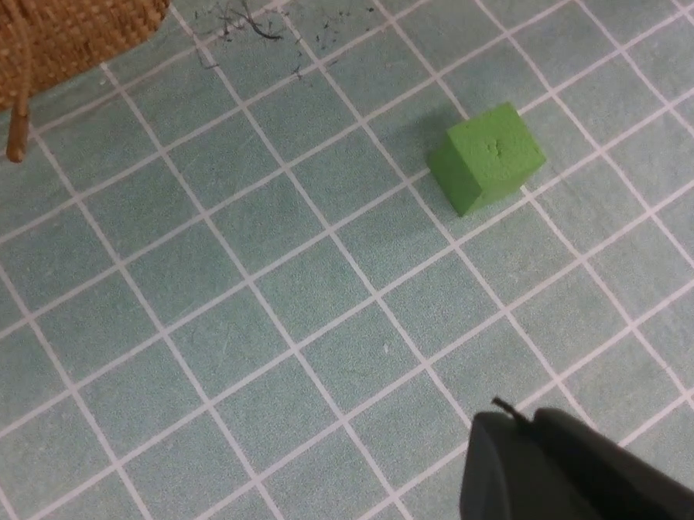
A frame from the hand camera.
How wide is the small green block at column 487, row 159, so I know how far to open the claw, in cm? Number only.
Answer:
4.9
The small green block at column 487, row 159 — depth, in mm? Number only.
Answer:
329
